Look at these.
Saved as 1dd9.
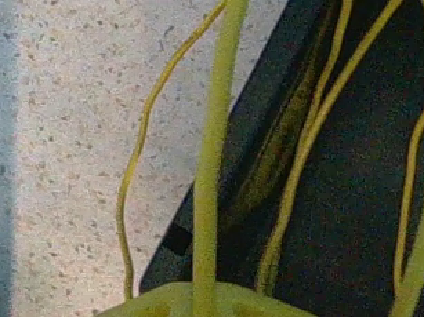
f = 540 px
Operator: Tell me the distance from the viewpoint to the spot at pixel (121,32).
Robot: Estimated at 9.6 inches.
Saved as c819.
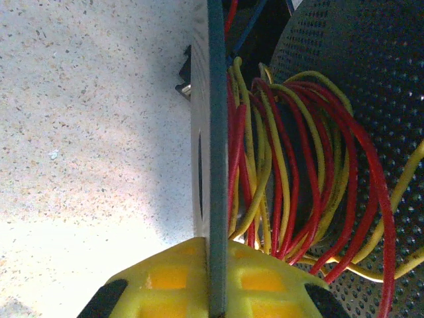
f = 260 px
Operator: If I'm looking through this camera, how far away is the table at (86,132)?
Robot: Estimated at 10.9 inches.
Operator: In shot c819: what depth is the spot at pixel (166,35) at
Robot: 12.1 inches.
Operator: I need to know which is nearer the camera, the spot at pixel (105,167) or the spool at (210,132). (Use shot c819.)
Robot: The spool at (210,132) is nearer the lens.
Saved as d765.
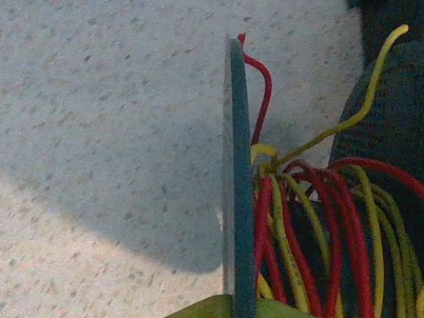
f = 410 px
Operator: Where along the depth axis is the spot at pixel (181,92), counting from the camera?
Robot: 10.2 inches from the camera.
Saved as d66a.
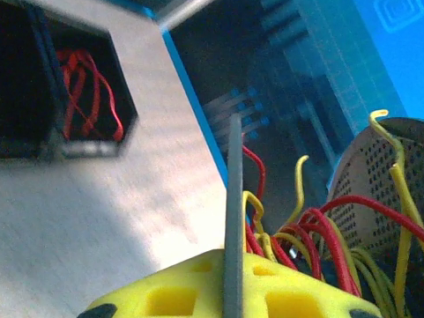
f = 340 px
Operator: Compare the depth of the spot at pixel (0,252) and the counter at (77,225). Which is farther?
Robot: The counter at (77,225) is deeper.
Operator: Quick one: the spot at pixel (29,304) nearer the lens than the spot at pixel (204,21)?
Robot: yes
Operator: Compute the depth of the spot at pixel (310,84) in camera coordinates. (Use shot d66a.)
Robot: Roughly 29.2 inches from the viewpoint.
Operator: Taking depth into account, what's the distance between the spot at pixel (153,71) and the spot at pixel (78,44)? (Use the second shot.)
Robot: My estimate is 3.5 inches.
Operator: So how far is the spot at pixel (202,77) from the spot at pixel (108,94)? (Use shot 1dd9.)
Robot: ~1.8 inches
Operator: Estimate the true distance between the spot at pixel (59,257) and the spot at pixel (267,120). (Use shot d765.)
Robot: ~6.0 inches
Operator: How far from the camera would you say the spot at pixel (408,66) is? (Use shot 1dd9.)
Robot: It's 8.1 inches away.
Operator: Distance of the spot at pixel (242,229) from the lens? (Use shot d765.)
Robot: About 2.8 inches.
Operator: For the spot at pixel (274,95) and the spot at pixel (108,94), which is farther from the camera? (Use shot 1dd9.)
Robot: The spot at pixel (108,94).
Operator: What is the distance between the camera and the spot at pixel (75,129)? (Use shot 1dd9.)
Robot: Around 9.7 inches.
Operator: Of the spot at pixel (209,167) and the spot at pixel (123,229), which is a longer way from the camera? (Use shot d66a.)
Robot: Probably the spot at pixel (209,167).
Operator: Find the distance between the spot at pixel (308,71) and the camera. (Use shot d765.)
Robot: Depth: 10.6 inches.
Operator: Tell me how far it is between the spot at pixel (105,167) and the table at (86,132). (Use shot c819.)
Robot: Looks like 1.9 inches.
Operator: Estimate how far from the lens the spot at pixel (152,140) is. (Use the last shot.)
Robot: Depth: 24.5 inches.
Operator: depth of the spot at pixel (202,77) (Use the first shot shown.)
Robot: Approximately 9.1 inches.
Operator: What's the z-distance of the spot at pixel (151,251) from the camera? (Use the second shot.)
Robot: Around 16.0 inches.
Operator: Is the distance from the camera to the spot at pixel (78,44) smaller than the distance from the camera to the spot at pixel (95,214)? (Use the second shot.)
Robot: yes
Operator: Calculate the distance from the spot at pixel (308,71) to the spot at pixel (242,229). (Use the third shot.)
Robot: Approximately 8.5 inches.
